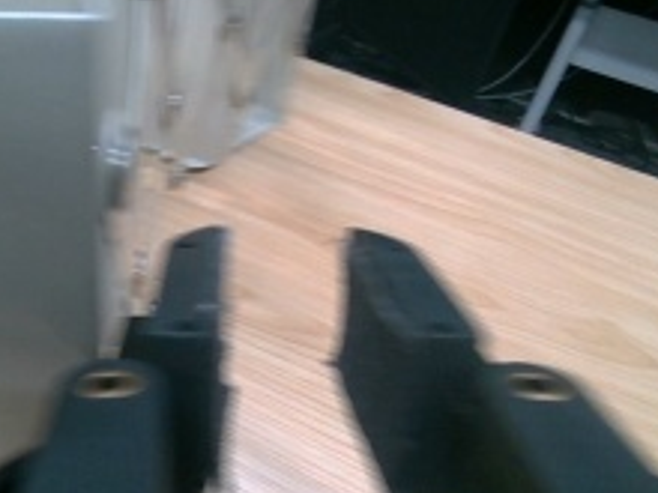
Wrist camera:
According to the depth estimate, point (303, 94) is 16.5 inches from the camera.
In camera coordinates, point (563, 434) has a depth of 2.6 inches.
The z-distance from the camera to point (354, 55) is 74.1 inches.
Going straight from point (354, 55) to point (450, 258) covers 65.2 inches.
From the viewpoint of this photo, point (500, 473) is 2.7 inches away.
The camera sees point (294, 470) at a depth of 8.4 inches.
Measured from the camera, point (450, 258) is 12.6 inches away.
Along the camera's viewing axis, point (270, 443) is 8.6 inches out.
